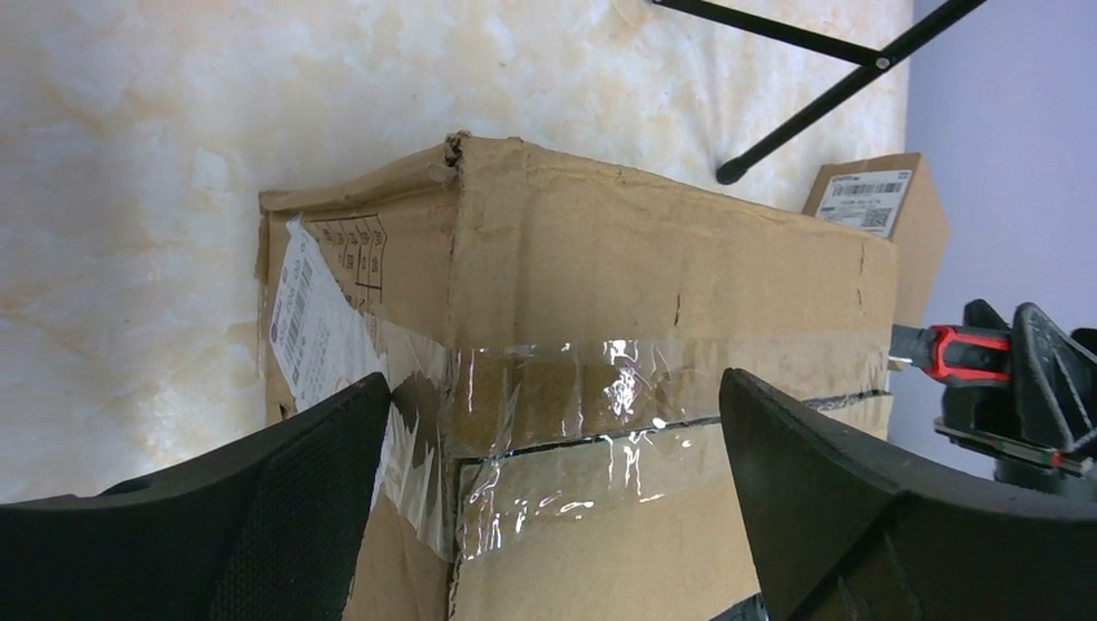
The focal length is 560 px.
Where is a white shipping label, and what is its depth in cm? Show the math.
Location: (862, 197)
Opposite edges: (828, 184), (900, 205)
Span in pixels = sqrt((900 - 828)**2 + (205 - 184)**2) = 75 px
Physical span ~ 7.5 cm
Depth = focal length * physical span / span in pixels = 560 * 7.5 / 75 = 56.0 cm
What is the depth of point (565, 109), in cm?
36.8
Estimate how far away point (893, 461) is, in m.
0.087
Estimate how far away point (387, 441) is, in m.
0.147
